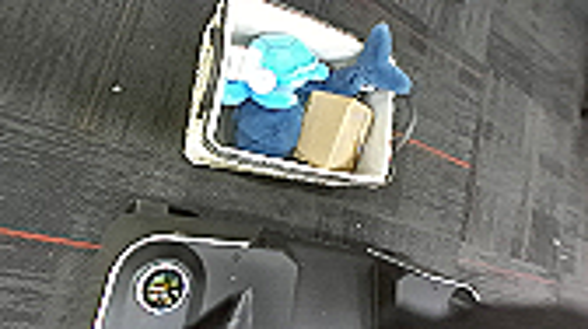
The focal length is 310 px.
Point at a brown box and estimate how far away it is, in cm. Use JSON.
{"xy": [330, 131], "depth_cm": 57.8}
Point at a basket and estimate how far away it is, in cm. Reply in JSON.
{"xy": [208, 113], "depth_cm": 50.6}
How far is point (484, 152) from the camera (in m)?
1.087
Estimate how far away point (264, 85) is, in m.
0.556
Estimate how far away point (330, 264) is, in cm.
52.7
